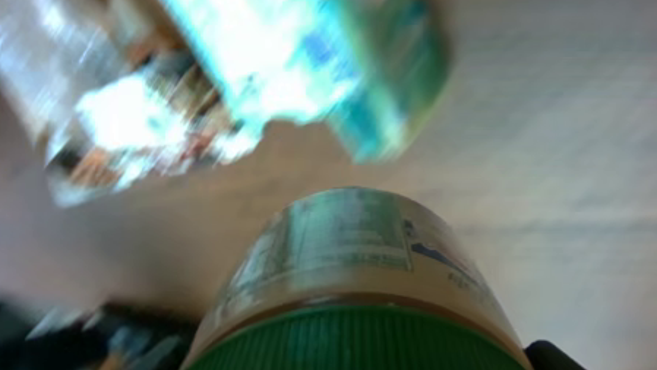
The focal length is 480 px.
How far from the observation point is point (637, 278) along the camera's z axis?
0.779 feet

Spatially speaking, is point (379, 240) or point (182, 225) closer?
point (379, 240)

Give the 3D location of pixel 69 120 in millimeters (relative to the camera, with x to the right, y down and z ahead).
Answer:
(-142, -35, 274)

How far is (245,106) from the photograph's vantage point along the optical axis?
233 millimetres

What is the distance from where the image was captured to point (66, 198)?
0.319 metres

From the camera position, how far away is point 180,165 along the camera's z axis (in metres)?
0.283

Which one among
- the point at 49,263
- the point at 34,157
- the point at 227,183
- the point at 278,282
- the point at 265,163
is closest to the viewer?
the point at 278,282

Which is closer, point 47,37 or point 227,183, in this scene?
point 47,37

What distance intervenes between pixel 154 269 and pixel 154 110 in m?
0.257

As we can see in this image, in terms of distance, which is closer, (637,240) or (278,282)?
(278,282)

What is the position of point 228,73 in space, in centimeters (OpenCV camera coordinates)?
(-4.5, -5.1, 22.3)

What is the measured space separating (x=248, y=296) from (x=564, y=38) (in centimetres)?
15.7

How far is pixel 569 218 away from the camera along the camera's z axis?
0.749ft

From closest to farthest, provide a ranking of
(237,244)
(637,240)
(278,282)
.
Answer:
(278,282) → (637,240) → (237,244)

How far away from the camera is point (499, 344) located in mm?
69

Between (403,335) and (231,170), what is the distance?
25.6 centimetres

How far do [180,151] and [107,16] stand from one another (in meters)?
0.077

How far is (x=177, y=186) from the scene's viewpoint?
34.5 cm

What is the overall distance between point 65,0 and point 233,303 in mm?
197

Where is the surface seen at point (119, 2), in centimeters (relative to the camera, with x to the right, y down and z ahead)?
(-9.6, -8.4, 22.8)

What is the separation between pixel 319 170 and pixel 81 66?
0.128 metres

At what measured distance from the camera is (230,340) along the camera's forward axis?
70 mm

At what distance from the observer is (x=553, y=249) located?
0.246 meters
